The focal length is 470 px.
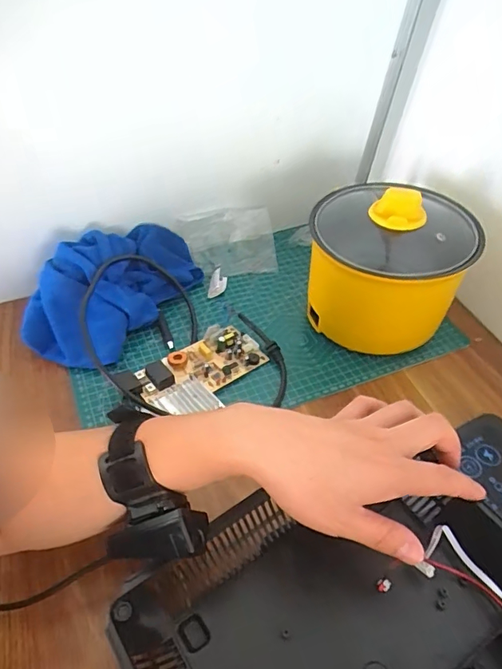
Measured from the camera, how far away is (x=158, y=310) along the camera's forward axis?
58.7cm

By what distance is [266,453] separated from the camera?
0.286 metres

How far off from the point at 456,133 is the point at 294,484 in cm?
64.9

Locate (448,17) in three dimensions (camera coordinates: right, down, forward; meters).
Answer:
(0.231, -0.369, 0.598)

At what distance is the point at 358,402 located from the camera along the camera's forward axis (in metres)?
0.372

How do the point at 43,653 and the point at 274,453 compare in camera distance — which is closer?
the point at 274,453

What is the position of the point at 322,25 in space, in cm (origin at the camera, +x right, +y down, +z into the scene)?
(7.1, -31.1, 50.8)

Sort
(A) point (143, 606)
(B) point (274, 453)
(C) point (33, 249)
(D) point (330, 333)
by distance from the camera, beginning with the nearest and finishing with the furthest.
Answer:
(B) point (274, 453) → (A) point (143, 606) → (D) point (330, 333) → (C) point (33, 249)

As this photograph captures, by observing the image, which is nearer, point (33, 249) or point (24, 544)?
point (24, 544)

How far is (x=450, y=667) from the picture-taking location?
1.052 ft

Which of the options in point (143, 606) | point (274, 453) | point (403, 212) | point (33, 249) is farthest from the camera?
point (33, 249)

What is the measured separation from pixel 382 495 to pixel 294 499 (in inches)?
2.27

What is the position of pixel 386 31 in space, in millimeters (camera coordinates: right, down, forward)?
(152, -341, 571)

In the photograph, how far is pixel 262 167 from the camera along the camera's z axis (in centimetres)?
64.5

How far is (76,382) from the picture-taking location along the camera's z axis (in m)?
0.524

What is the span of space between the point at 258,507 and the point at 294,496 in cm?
8.4

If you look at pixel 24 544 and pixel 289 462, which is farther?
pixel 24 544

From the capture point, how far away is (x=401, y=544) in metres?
0.306

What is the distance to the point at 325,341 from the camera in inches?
22.69

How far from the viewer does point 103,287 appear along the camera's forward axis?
54.7 centimetres

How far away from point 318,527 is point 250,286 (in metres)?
0.400

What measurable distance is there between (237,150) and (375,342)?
0.293 meters

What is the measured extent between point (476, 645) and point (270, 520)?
16.6 centimetres
